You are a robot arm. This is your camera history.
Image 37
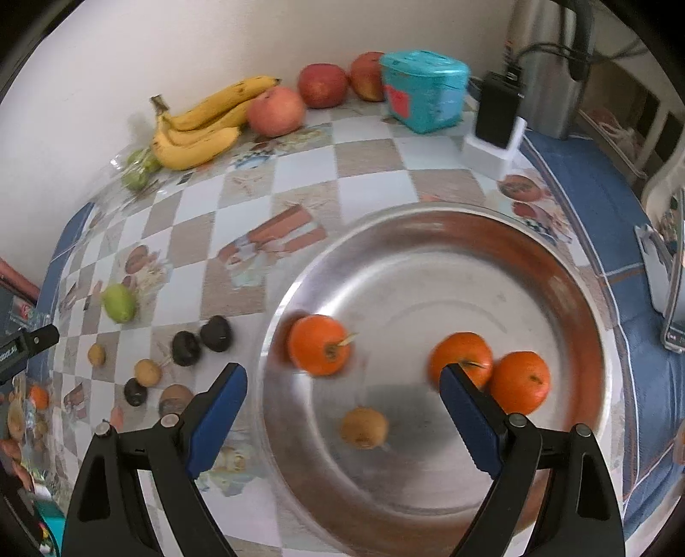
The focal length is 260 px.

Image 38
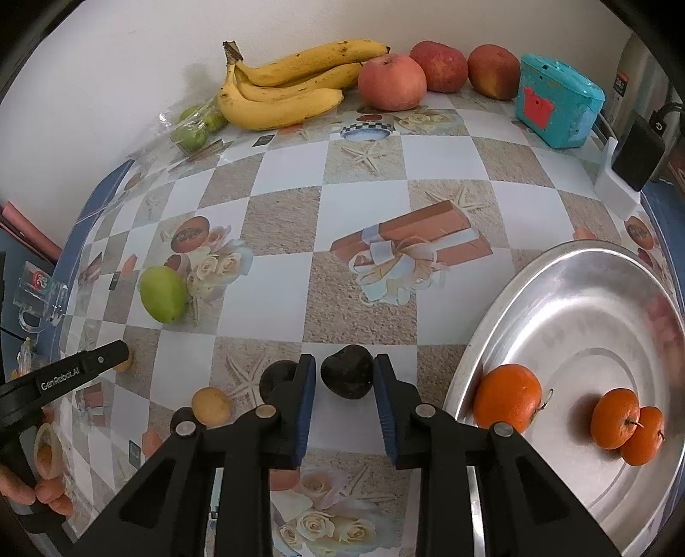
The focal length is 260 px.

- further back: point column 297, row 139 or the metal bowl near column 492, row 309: point column 297, row 139
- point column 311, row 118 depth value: 247 millimetres
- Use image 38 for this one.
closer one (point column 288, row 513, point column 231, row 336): point column 288, row 513
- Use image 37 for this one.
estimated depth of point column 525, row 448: 52 millimetres
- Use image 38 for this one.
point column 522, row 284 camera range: 104 millimetres
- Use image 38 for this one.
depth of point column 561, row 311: 118 millimetres
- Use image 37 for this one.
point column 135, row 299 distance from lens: 231 millimetres
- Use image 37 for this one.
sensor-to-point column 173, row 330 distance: 204 millimetres
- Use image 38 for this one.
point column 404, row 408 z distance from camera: 81 millimetres
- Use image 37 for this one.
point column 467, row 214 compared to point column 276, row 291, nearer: point column 467, row 214
